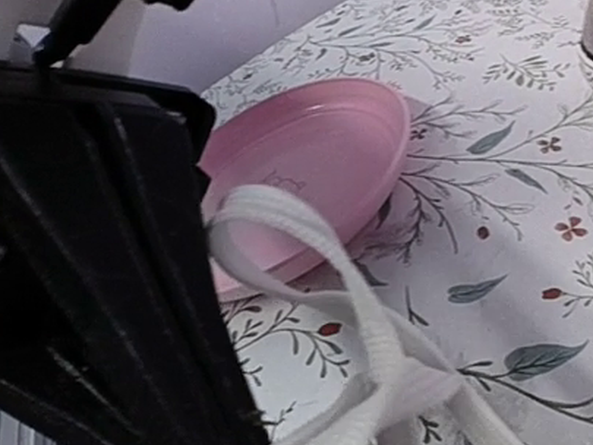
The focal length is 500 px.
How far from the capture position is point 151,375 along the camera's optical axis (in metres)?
0.066

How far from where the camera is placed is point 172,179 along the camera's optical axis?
0.301 feet

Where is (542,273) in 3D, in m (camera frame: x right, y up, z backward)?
(0.103, -0.020, -0.191)

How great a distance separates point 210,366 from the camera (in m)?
0.072

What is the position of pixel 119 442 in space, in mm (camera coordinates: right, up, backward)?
(-30, -37, -74)

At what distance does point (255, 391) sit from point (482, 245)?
0.406 feet

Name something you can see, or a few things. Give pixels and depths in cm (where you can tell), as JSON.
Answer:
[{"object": "plate", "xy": [305, 167], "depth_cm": 32.6}, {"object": "half-knot", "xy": [416, 387]}]

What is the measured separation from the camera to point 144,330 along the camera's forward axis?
0.227 ft

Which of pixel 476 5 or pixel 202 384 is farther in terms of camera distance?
pixel 476 5

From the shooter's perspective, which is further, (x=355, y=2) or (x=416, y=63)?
(x=355, y=2)

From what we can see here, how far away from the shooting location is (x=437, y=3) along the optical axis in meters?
0.450

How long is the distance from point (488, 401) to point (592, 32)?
0.197 m

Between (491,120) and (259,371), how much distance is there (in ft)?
0.637

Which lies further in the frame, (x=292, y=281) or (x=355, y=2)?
(x=355, y=2)

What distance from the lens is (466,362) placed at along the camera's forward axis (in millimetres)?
179

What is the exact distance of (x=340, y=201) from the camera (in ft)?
0.931

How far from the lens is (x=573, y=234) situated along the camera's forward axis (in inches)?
7.69

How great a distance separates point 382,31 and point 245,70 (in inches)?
6.97
